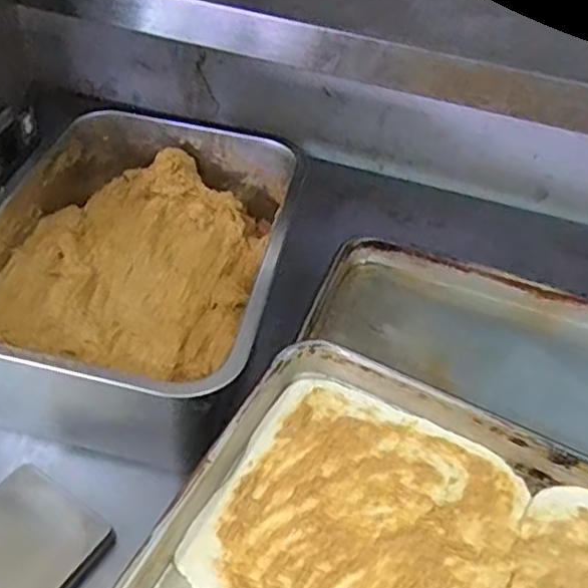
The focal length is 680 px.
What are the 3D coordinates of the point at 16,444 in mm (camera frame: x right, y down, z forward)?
(-251, 135, 603)

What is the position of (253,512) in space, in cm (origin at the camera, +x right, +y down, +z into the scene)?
(-2.7, 14.4, 45.1)

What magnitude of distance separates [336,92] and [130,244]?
403 mm

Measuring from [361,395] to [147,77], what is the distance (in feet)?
2.322

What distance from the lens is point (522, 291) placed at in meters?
0.661

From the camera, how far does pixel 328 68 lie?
0.602 metres

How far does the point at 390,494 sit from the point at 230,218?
0.339m

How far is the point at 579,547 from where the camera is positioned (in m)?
0.466

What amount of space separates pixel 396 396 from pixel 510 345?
15.4 cm

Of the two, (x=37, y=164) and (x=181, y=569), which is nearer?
(x=181, y=569)

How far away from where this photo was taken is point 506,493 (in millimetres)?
488

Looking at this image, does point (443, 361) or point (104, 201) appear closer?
point (443, 361)

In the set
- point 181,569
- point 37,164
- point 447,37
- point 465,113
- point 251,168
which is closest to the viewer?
point 181,569

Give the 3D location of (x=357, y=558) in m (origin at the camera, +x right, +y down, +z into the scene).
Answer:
(0.040, 0.169, 0.441)

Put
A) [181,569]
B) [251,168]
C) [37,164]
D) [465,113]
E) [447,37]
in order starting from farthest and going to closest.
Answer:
1. [465,113]
2. [251,168]
3. [37,164]
4. [447,37]
5. [181,569]

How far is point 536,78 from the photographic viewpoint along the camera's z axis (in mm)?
558

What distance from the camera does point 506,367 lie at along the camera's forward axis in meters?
0.604

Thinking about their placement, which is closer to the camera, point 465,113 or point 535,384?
point 535,384

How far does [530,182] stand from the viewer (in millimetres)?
941

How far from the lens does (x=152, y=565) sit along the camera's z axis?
408mm

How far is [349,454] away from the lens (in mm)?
493

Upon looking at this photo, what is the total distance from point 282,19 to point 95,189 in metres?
0.291

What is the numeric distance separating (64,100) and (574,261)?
2.599 ft
